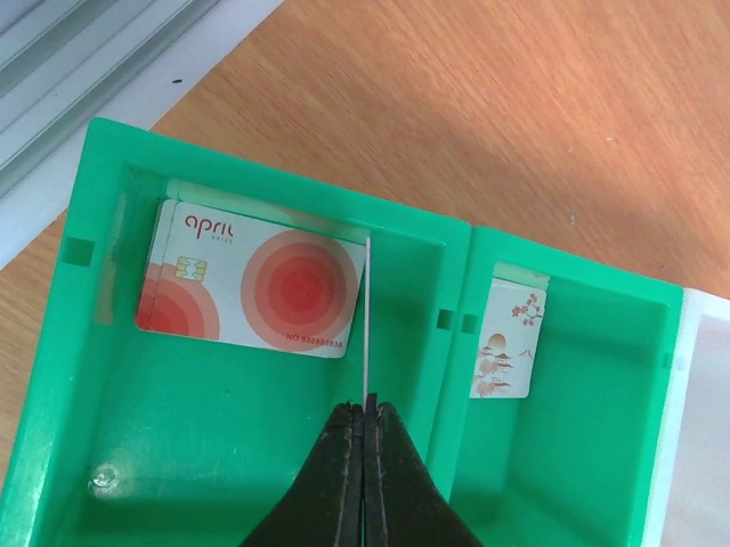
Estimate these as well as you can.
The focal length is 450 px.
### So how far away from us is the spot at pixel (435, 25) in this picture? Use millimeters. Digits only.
236

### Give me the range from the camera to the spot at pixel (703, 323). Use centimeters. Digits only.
21

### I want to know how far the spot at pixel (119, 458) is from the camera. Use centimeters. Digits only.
19

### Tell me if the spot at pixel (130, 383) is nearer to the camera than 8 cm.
nope

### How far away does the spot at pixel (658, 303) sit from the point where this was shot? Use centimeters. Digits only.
20

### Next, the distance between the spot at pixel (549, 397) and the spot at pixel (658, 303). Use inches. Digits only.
3

